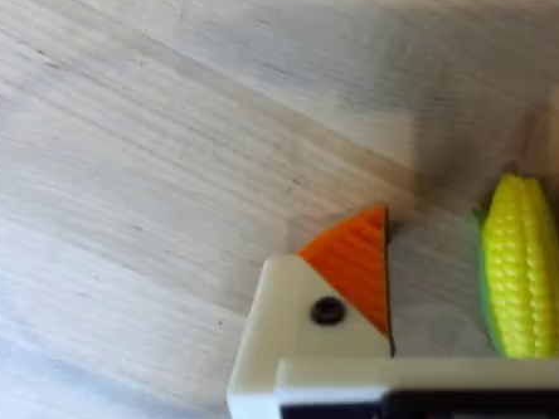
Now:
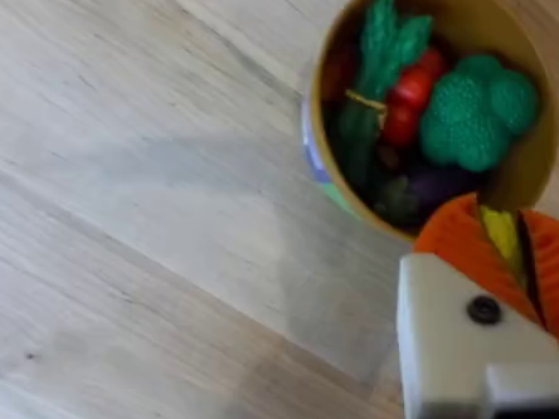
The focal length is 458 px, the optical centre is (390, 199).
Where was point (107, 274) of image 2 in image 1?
[15, 27]
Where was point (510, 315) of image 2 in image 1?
on the gripper
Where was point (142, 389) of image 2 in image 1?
[113, 196]
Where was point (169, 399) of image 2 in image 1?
[153, 210]
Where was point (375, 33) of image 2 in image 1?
out of view
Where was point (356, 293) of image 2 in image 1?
[415, 37]
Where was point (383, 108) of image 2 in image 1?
out of view
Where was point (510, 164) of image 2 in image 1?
out of view
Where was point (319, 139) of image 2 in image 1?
out of view
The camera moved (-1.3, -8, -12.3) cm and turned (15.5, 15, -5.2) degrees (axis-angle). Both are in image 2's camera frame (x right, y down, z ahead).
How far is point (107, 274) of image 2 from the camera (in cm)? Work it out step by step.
Match in image 1: (15, 27)
Lens distortion: small
With the camera's turn undone = (15, 27) rotated by (-15.5, -15, 5.2) degrees = (-178, 84)
Shift in x = -178 - 107 = -285 px
Pixels from centre = -178 - 390 = -568 px
Depth = (focal length * move right - pixels from centre * move ahead) / shift = (458 * (-1.3) - (-568) * (-12.3)) / (-285) = (-595.4 - 6986.4) / (-285) = -7581.8 / (-285) = 26.6 cm
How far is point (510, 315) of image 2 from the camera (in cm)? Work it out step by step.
Match in image 1: it moves with the camera, so can't triangulate
Depth: about 11.6 cm
